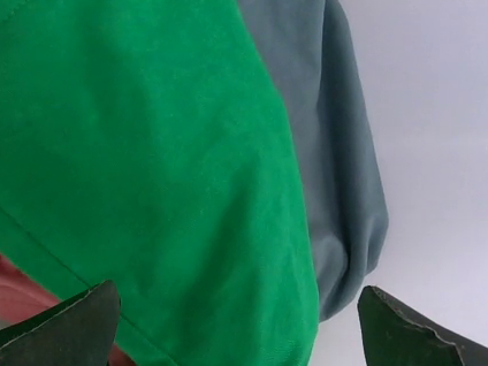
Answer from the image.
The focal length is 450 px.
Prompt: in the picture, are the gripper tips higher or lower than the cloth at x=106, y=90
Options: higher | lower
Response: lower

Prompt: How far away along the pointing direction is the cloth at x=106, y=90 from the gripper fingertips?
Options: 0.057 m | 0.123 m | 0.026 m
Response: 0.057 m

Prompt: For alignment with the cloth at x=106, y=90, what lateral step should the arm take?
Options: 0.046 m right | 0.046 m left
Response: 0.046 m left

